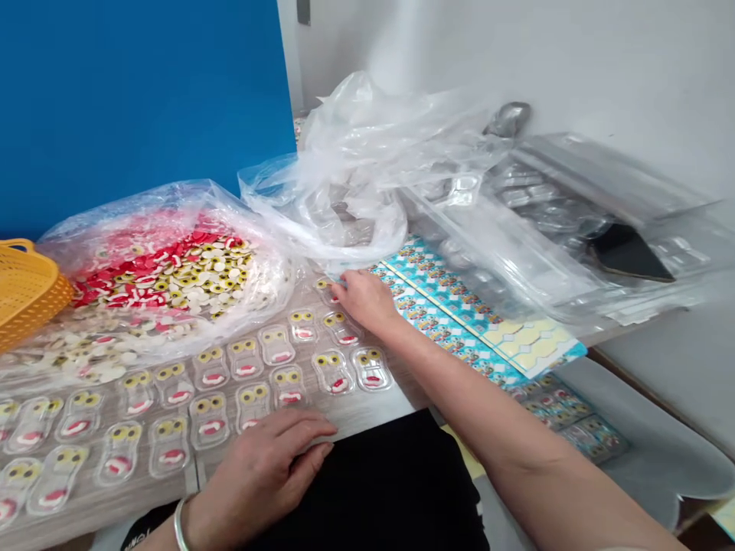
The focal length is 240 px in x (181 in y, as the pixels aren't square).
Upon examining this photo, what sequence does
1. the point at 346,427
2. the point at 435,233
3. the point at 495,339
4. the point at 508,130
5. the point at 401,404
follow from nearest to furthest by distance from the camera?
the point at 346,427, the point at 401,404, the point at 495,339, the point at 435,233, the point at 508,130

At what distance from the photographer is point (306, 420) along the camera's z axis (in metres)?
0.238

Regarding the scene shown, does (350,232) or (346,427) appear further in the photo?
(350,232)

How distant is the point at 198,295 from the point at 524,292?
1.693 ft

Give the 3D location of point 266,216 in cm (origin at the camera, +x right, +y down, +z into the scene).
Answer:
(-18.4, -14.4, 40.7)

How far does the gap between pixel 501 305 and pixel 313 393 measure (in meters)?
0.343

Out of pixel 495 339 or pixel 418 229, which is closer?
pixel 495 339

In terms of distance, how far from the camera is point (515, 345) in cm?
43.1

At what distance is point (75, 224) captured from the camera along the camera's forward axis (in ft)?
0.930

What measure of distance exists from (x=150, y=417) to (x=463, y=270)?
566 millimetres

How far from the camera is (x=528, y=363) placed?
0.416 m

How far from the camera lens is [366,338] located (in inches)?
15.63

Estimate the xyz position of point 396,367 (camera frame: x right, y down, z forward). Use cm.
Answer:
(4.0, 18.6, 38.0)

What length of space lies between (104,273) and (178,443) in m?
0.371

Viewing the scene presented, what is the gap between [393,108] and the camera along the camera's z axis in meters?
0.423

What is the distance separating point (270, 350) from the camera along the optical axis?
1.168 feet

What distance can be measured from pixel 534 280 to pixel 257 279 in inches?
16.97

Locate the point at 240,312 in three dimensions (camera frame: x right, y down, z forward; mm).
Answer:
(-206, 80, 355)

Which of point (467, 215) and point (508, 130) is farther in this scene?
point (508, 130)

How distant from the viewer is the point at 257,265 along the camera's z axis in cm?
38.8

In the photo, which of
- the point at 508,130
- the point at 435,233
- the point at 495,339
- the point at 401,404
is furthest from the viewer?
the point at 508,130

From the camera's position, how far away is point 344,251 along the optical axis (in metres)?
0.434

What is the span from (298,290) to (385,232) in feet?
0.753
